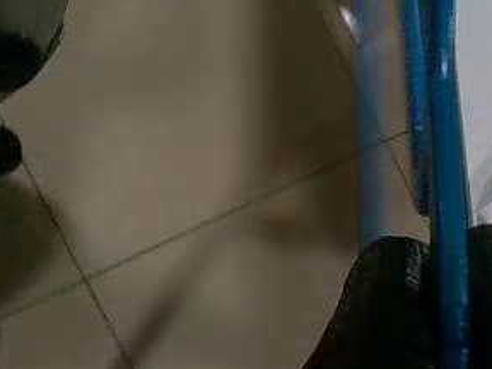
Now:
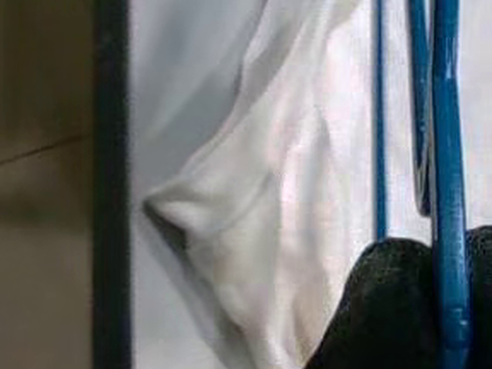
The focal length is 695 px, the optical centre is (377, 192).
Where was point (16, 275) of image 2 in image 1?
[295, 287]
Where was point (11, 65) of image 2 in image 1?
[280, 104]
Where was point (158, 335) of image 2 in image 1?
hidden
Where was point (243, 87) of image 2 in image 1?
out of view
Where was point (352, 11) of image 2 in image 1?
out of view
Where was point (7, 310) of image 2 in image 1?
[290, 317]
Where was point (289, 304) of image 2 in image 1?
out of view
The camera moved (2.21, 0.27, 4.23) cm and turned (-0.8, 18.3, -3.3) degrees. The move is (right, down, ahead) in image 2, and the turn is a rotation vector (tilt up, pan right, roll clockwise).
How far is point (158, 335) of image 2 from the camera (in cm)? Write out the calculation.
In image 1: hidden, so can't triangulate
Estimated depth ≈ 18.5 cm
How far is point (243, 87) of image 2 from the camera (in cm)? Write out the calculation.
In image 1: out of view, so can't triangulate
Estimated depth ≈ 22.7 cm
